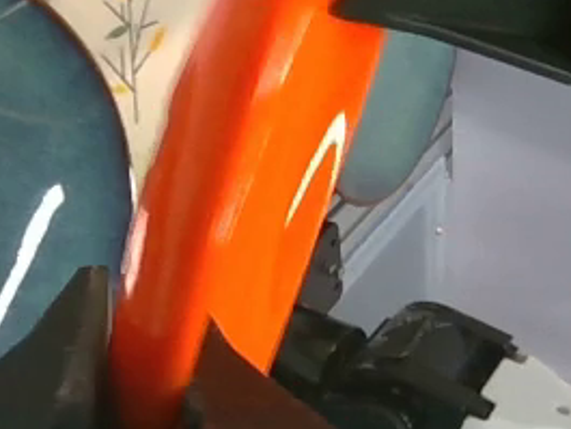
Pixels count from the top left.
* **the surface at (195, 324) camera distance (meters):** 0.10
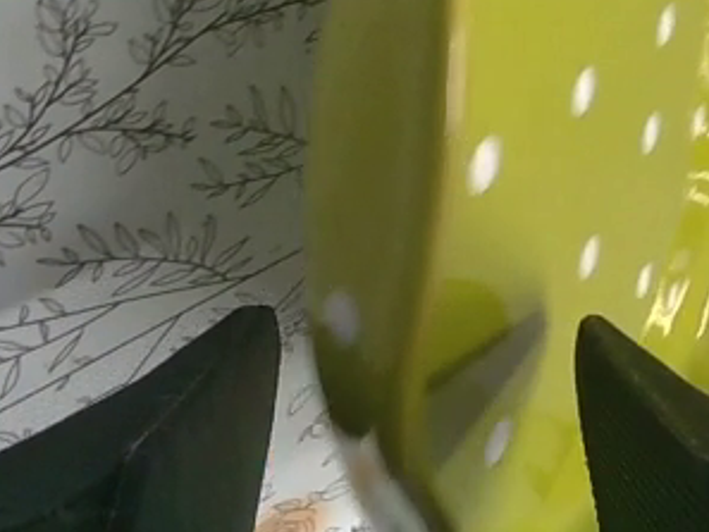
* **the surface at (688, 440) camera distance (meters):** 0.09
